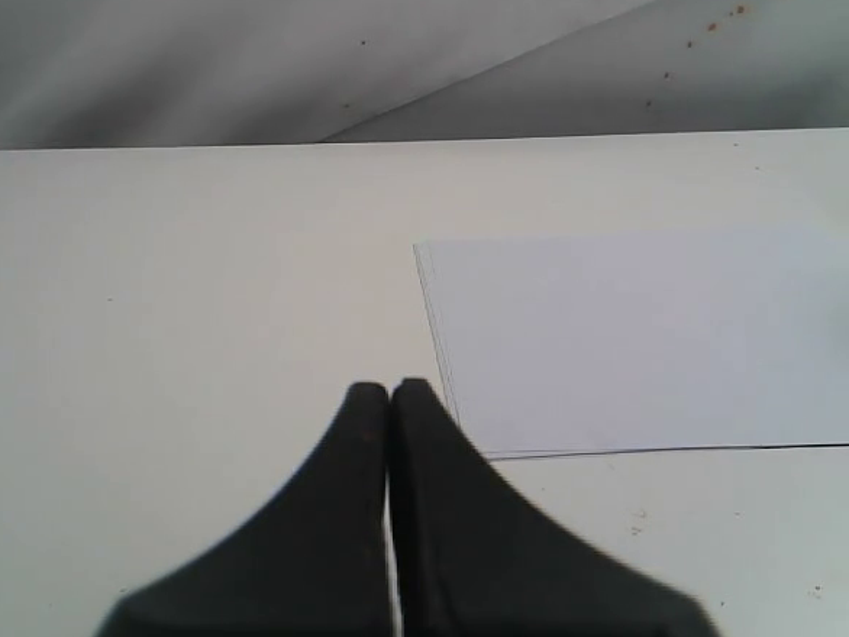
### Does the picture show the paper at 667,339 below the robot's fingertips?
no

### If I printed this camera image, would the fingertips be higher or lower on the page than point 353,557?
higher

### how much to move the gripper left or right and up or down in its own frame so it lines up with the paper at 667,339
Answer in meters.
right by 0.168 meters, down by 0.117 meters

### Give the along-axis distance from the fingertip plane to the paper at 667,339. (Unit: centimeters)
roughly 28.7 centimeters

